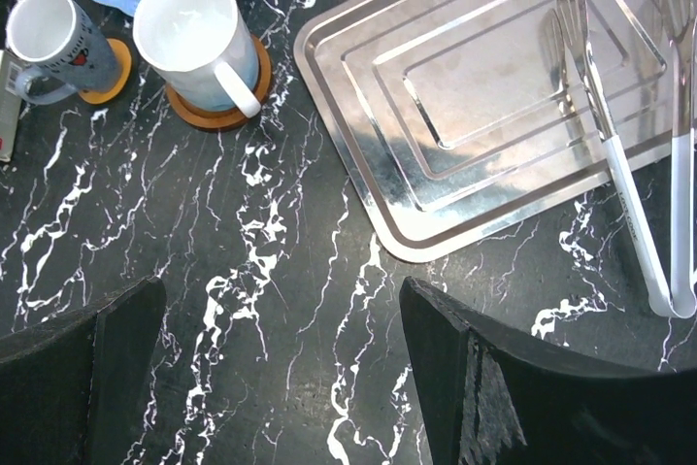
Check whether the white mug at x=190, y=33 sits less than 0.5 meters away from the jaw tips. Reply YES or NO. YES
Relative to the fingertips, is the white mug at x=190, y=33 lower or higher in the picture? higher
